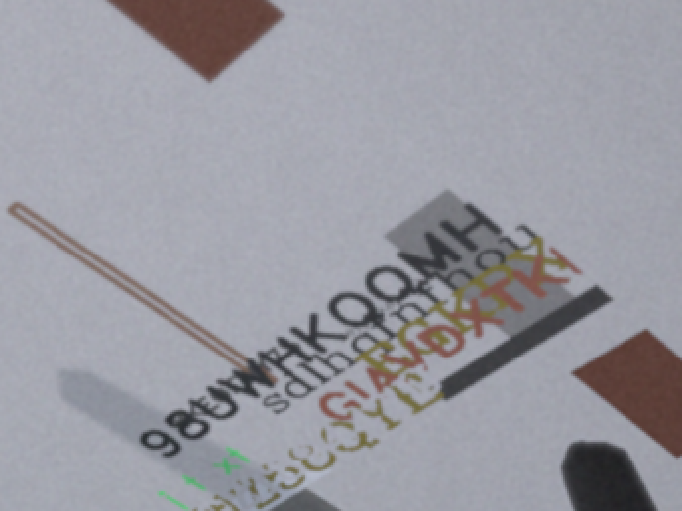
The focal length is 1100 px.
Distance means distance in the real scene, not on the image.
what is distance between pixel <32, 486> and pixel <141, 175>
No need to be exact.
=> Estimated: 7 centimeters.
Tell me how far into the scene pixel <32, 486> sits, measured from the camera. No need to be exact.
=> Depth: 19 centimeters.
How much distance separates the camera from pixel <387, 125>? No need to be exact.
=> Approximately 15 centimeters.
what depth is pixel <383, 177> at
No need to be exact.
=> 15 centimeters.
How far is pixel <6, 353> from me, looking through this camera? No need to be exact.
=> I'd say 17 centimeters.
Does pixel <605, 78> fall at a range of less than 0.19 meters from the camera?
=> Yes.
